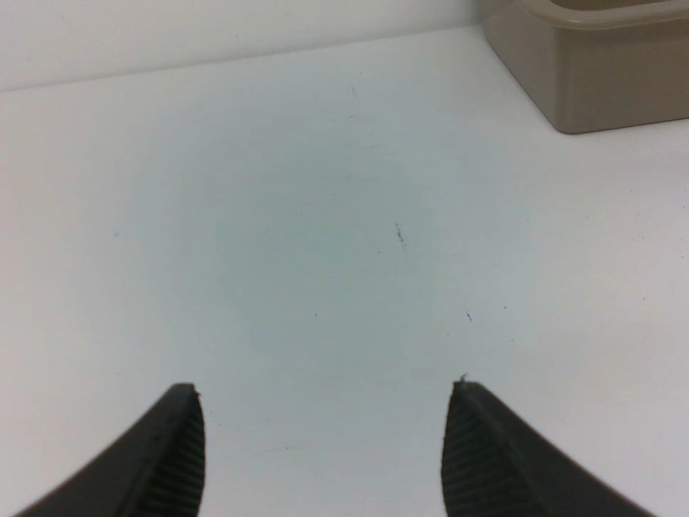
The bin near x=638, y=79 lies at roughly 39.5 cm from the camera.
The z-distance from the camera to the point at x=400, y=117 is 46.6 cm.
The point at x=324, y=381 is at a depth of 30.0 cm.
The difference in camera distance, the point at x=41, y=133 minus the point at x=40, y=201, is 6.4 cm.
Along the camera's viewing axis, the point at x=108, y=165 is 44.4 cm out.
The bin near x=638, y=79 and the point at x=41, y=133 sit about 41.0 cm from each other.
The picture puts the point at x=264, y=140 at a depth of 45.6 cm.
